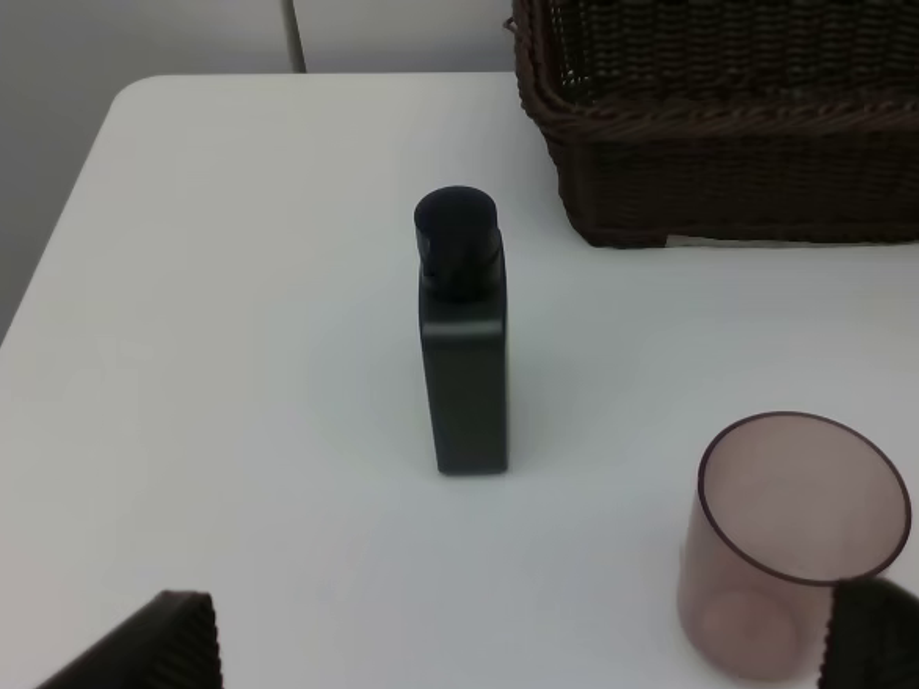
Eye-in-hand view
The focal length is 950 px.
**Question:** With the gripper at the image centre, which of its sides is less likely to bump the dark brown basket at (827, 121), right or left?
A: left
B: right
**Answer:** A

**Question:** Would a leftward sideways sweep of the gripper, in the camera's view, be the direction that could clip the mauve cup?
A: yes
B: no
**Answer:** B

